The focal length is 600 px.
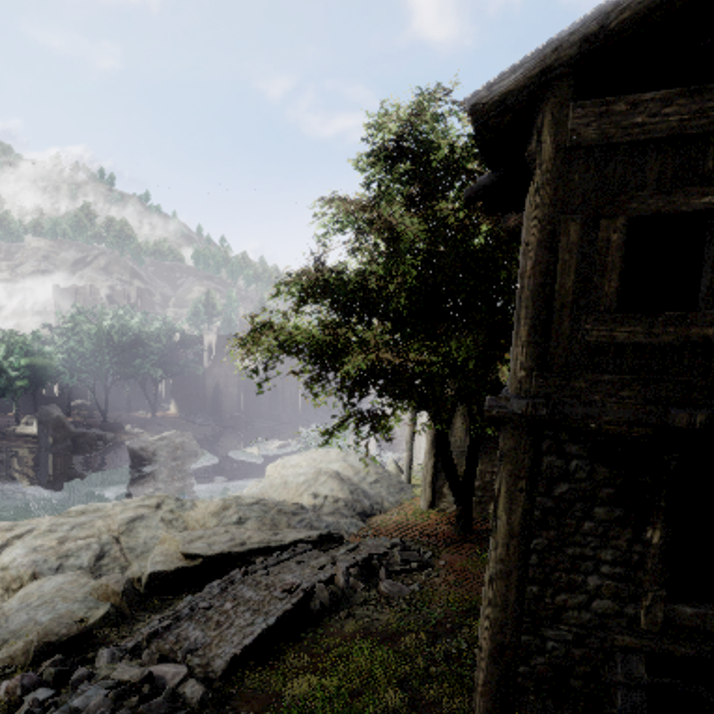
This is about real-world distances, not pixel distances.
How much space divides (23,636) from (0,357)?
39.1m

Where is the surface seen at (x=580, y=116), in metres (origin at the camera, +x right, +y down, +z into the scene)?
(2.15, -2.31, 6.30)

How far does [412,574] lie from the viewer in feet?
51.5

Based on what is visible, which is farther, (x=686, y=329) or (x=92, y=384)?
(x=92, y=384)

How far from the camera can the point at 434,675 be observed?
9.03m

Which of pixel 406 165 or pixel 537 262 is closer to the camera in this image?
pixel 537 262

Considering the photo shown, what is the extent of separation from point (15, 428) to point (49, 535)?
35624 millimetres

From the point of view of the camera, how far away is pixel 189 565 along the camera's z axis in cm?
1476

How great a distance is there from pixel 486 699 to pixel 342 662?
13.1 ft

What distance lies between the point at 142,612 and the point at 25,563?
16.2 ft

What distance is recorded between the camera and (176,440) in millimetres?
45780

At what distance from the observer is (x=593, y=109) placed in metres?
6.26

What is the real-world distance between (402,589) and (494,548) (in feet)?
25.1

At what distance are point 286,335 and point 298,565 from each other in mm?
6034

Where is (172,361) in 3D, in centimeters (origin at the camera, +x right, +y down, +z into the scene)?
(-2078, 64, 6579)

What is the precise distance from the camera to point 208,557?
15.0 metres

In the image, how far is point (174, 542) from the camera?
15.9 meters

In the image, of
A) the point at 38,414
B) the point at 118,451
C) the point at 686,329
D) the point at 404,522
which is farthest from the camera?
the point at 118,451

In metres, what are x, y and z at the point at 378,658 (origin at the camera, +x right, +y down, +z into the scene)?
(0.33, 4.70, 9.02)

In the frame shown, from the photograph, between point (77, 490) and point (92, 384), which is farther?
point (92, 384)

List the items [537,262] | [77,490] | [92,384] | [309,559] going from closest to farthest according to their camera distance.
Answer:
[537,262] < [309,559] < [77,490] < [92,384]

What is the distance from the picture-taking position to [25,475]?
37.6 metres

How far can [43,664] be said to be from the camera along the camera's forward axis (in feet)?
31.9
